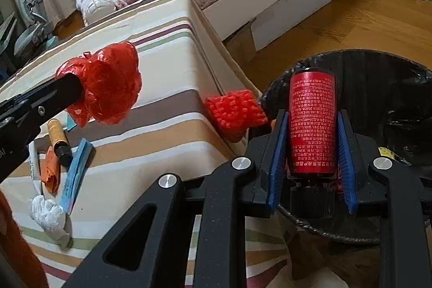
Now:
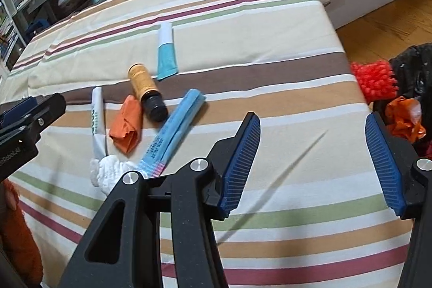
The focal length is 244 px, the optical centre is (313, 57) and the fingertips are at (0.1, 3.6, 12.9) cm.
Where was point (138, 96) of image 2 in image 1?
[53, 147]
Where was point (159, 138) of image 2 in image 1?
[67, 179]
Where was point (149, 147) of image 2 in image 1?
[63, 187]
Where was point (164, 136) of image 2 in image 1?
[69, 178]
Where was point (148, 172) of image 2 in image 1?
[64, 206]
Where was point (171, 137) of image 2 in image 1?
[73, 179]
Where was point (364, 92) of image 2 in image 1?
[216, 126]
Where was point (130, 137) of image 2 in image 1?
[52, 180]
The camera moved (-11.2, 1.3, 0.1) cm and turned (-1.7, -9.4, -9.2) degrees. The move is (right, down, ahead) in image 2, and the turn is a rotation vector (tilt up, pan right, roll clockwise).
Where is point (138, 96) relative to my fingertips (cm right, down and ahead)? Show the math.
In image 1: (53, 147)
Lens distortion: too large to triangulate
Depth ≈ 17.7 cm
Right of the camera ≈ -15.9 cm
Down from the camera ≈ 3.6 cm
From the fingertips = (right, down, depth) - fingertips = (-15.9, 3.6, 17.7) - (0.1, 3.6, 12.9) = (-16.0, 0.0, 4.8) cm
Would the fingertips close on that exact spot? no
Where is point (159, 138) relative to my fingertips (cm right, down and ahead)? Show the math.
In image 1: (67, 179)
Lens distortion: too large to triangulate
Depth ≈ 16.0 cm
Right of the camera ≈ -12.4 cm
Down from the camera ≈ 6.5 cm
From the fingertips = (right, down, depth) - fingertips = (-12.4, 6.5, 16.0) - (0.1, 3.6, 12.9) = (-12.5, 2.9, 3.1) cm
Would the fingertips close on that exact spot? no
